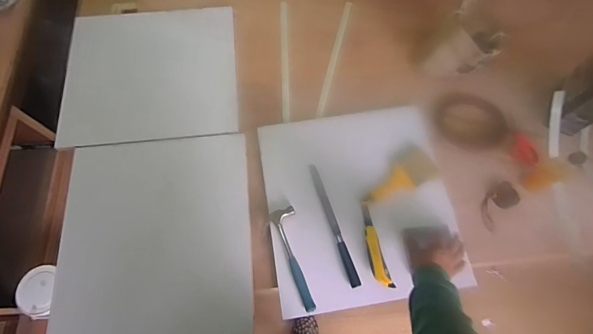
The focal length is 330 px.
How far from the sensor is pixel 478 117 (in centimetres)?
88.1

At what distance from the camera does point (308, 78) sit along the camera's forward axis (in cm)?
103.7

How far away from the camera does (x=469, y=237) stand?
87.3 cm

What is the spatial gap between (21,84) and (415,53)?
156.0 cm

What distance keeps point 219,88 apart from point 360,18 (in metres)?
0.521

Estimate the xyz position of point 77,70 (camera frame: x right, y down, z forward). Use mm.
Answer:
(-626, -276, 943)

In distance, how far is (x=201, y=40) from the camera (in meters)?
1.054

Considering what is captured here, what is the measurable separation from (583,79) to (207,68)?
1.058 meters

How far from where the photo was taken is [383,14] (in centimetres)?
108.4

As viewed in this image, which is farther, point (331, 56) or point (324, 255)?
point (331, 56)

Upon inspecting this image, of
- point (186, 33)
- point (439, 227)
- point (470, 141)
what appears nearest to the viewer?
point (439, 227)

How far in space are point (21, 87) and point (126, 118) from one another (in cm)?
74.3

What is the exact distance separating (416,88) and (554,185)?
43.2cm

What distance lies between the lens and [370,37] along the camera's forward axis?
3.468ft

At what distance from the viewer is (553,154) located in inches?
35.94

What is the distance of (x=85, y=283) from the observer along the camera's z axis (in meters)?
0.841

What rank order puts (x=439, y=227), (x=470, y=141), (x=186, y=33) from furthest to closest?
(x=186, y=33)
(x=470, y=141)
(x=439, y=227)

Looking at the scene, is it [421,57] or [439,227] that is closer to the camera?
[439,227]

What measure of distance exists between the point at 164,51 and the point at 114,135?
305mm

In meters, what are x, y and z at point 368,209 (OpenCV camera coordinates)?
(0.186, 0.108, 0.846)

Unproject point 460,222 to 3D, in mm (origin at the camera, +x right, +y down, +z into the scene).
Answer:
(444, 151, 896)

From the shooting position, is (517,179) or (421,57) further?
(421,57)

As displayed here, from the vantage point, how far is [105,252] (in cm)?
87.4
